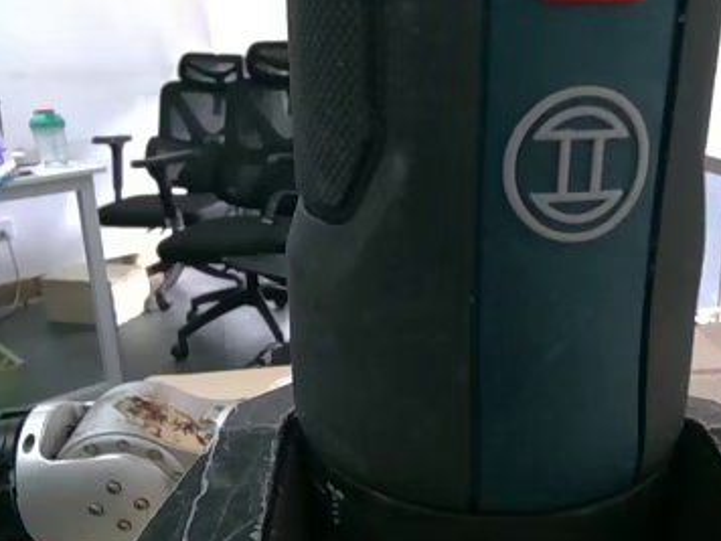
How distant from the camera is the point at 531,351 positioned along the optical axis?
0.062 metres

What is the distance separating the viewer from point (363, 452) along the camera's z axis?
6.9 cm

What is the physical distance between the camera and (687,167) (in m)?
0.063

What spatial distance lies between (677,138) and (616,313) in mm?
14

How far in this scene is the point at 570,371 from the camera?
0.206 feet

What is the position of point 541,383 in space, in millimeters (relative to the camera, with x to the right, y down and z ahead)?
(15, 9, 63)

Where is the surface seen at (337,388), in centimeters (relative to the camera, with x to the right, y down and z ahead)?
(-0.2, 1.0, 6.9)

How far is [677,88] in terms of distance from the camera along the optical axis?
0.060m

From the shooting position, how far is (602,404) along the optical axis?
0.211 ft

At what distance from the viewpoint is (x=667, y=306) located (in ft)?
0.213

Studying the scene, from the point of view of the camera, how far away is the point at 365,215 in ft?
0.207

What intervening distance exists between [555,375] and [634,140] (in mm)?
19

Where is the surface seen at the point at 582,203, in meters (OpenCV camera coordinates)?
(0.017, -0.005, 0.060)

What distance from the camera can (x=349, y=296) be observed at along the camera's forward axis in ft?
0.215

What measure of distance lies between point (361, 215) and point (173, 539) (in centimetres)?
3.0
